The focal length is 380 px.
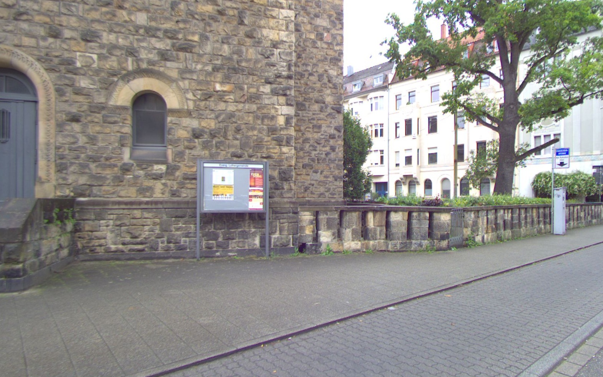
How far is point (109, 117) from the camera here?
7.81 metres

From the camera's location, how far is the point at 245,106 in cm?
850

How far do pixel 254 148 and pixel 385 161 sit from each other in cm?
4371

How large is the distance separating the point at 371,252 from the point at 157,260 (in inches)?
183

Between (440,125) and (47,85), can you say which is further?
(440,125)

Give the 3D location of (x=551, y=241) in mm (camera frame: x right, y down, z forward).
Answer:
(7740, 1574, 11395)

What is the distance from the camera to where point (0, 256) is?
533 centimetres

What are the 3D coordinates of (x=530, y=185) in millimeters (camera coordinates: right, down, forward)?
(22497, -320, 36268)

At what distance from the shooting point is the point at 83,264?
7283 millimetres

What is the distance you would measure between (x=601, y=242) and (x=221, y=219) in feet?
38.6

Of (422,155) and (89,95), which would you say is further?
(422,155)

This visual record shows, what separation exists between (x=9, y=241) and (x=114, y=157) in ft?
9.12

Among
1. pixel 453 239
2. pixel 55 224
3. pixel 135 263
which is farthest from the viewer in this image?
pixel 453 239

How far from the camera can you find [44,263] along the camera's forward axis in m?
6.10

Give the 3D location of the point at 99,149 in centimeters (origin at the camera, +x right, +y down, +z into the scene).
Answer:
(-398, -74, 776)

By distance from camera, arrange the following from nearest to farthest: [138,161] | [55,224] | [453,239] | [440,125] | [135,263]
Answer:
[55,224], [135,263], [138,161], [453,239], [440,125]

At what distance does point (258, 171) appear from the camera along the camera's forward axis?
8191 millimetres

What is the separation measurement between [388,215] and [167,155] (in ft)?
17.2

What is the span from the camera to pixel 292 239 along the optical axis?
8.58m

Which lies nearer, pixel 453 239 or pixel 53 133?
pixel 53 133

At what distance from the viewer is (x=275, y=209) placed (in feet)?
27.8

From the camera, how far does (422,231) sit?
30.6 feet

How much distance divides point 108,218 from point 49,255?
4.88 ft
